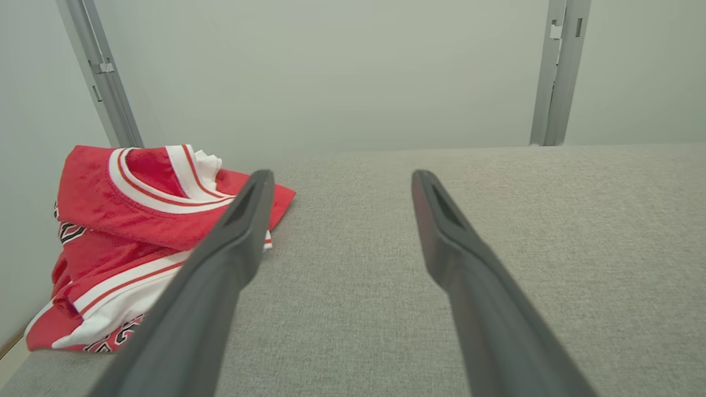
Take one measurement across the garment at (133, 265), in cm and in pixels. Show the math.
Physical span ≈ 16.6 cm
Edges: (114, 349), (161, 147)
Span in pixels = √((161 - 114)² + (349 - 147)²) = 207 px
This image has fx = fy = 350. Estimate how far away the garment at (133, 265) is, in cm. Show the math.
Depth = focal length · physical span / span in pixels = 350 · 16.6 / 207 = 28.1 cm
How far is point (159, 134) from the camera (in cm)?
89.9
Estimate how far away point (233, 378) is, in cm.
22.9
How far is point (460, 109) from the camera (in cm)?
75.5
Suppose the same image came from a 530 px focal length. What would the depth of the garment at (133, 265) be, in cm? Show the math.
Depth = focal length · physical span / span in pixels = 530 · 16.6 / 207 = 42.5 cm
